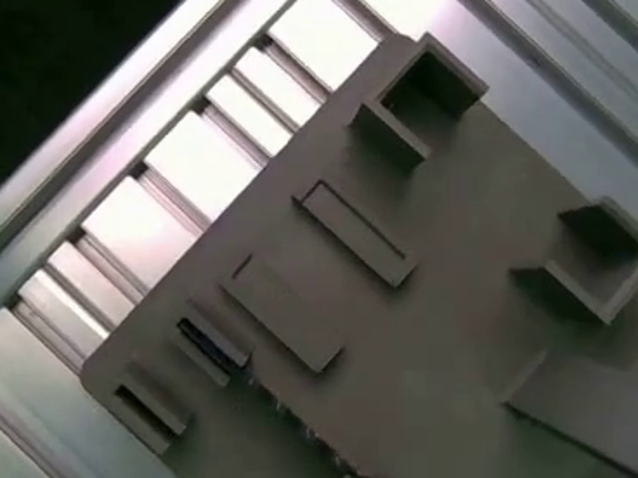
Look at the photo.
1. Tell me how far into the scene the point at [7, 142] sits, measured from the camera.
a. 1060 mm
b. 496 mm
a
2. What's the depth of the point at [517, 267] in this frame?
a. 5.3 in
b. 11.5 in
b
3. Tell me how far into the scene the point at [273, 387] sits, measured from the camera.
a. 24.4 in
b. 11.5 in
b
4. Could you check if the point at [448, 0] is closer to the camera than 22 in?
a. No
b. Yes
b
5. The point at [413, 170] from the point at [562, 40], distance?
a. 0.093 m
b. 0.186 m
a
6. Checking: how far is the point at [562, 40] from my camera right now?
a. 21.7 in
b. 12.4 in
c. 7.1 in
b
